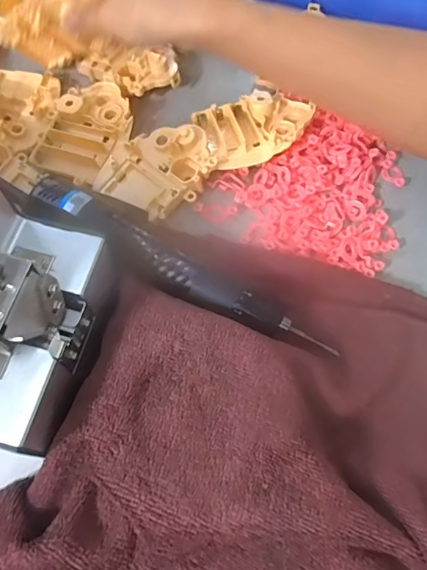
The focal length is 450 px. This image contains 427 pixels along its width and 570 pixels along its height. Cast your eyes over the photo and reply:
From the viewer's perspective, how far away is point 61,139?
371 mm

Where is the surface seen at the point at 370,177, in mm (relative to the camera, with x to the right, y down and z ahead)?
(130, -89, 375)

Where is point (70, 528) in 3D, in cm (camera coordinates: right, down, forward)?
(-7.4, 12.6, 23.5)

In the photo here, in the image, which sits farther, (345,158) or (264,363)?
(345,158)

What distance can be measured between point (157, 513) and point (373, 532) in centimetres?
11.2

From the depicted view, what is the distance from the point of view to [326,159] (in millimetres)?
372

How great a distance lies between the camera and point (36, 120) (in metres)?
0.383

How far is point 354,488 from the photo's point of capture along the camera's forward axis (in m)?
0.263

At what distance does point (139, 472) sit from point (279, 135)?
0.273 metres

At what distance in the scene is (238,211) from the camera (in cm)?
36.1

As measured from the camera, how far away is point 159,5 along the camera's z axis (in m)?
0.298

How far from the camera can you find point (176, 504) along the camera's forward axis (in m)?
0.235

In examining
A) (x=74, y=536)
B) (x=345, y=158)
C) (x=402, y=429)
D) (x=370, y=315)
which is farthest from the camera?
(x=345, y=158)

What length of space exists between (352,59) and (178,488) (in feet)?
0.922

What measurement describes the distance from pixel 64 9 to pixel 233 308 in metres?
0.269

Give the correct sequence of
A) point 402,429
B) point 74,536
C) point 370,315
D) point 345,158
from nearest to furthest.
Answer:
point 74,536
point 402,429
point 370,315
point 345,158

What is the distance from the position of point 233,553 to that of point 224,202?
0.793 ft

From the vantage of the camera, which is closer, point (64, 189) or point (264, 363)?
point (264, 363)

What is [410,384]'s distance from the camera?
0.298m

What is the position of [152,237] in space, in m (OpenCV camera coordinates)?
(-0.043, -0.034, 0.316)

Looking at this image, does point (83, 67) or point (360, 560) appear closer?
point (360, 560)

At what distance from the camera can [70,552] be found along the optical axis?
0.754 ft

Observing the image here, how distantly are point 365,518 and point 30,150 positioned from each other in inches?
14.05
